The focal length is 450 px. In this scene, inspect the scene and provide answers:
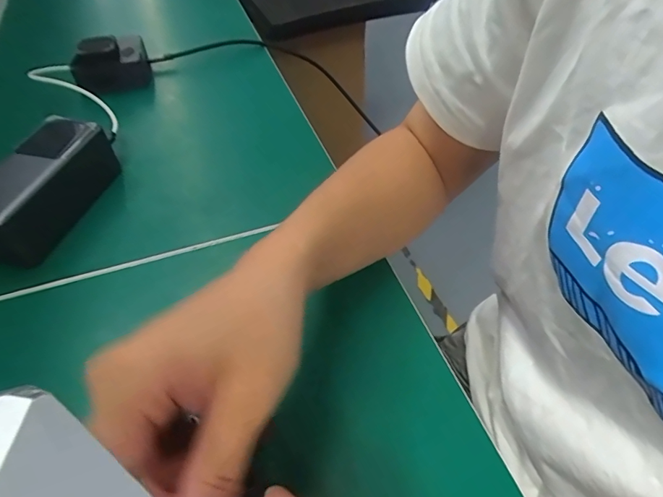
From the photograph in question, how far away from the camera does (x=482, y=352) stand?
430mm

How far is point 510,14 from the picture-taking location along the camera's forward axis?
24.2cm

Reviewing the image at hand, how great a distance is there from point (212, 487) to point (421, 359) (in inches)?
6.77

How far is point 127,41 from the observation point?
556 millimetres

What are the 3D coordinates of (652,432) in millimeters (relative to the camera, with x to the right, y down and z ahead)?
(161, 92, 225)

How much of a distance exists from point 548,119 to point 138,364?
0.23 m

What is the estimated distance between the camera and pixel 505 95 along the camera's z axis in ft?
0.89

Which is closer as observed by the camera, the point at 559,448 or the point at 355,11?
the point at 559,448

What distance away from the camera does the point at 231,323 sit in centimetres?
18.5

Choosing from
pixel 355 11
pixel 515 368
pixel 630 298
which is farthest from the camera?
pixel 355 11

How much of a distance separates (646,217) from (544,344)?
0.15 meters

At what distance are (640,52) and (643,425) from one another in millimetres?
181

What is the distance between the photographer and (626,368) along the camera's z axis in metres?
0.22

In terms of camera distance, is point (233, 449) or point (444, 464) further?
point (444, 464)

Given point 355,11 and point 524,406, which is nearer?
point 524,406

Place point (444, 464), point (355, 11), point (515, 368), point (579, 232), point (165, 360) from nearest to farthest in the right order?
point (165, 360)
point (579, 232)
point (444, 464)
point (515, 368)
point (355, 11)

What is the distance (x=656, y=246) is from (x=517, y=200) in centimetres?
10.6

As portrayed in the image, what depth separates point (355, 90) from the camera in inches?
53.10

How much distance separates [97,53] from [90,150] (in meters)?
0.20

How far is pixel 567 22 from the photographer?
21.9 cm

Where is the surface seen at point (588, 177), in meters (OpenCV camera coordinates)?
(0.119, -0.033, 0.209)

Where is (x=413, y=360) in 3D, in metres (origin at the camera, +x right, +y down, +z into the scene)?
(0.055, 0.074, 0.299)

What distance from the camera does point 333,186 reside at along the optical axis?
1.009ft
